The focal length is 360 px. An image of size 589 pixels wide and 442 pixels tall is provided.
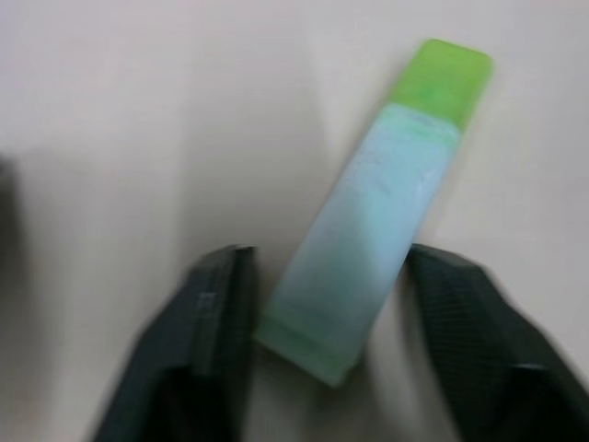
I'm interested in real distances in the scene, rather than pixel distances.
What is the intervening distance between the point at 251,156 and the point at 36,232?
0.07m

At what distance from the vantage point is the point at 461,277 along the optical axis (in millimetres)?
74

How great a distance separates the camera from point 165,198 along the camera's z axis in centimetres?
11.1

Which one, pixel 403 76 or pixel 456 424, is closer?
pixel 456 424

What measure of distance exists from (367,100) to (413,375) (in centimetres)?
8.3

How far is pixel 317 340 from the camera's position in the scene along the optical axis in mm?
78

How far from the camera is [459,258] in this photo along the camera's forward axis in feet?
0.27

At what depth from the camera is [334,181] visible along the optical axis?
109 millimetres

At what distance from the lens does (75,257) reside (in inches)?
4.03

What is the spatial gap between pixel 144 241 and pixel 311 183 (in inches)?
2.04

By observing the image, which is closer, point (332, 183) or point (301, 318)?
point (301, 318)

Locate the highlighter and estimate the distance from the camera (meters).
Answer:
(373,208), 0.088 meters

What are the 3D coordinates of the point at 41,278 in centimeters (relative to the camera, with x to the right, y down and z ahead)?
(-6.9, 1.6, 10.0)

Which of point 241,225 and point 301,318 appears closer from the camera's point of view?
point 301,318

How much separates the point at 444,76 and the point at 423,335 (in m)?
0.07

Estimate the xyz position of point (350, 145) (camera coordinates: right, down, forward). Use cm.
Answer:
(1.9, -2.4, 11.4)

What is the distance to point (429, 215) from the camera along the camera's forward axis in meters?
0.10

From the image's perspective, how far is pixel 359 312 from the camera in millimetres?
80
